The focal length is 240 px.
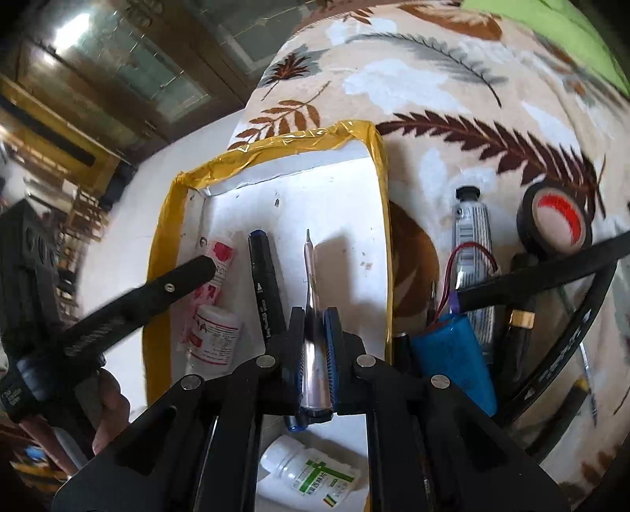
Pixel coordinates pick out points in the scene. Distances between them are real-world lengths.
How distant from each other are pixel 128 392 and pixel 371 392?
171.7 centimetres

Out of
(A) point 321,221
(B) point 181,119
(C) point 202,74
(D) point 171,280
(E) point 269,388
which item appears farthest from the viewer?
(B) point 181,119

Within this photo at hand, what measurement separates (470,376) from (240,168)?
0.708 feet

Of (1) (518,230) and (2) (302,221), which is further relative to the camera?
(2) (302,221)

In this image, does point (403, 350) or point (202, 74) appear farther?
point (202, 74)

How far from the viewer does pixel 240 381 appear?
68mm

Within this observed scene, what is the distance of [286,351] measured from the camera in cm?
8.5

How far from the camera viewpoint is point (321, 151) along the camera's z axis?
6.53 inches

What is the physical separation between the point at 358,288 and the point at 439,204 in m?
0.078

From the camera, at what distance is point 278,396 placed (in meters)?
0.067

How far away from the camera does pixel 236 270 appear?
0.191m

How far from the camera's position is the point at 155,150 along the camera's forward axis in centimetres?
163.7

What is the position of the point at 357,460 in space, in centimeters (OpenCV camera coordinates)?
(2.9, 13.0, 11.4)

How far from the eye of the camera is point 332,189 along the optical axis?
17.6cm

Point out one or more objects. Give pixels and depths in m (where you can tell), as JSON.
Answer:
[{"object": "silver tube", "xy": [472, 232], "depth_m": 0.115}, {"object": "thin pink tube", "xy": [310, 315], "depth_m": 0.121}, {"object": "black marker", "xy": [265, 291], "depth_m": 0.160}, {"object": "rose hand cream tube", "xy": [219, 271]}, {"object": "red label", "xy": [214, 338], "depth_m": 0.150}, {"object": "blue battery pack", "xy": [456, 358], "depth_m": 0.100}]

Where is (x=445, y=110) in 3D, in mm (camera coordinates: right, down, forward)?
(111, -123, 152)

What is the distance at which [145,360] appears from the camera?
155mm

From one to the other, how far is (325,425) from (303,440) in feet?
0.068
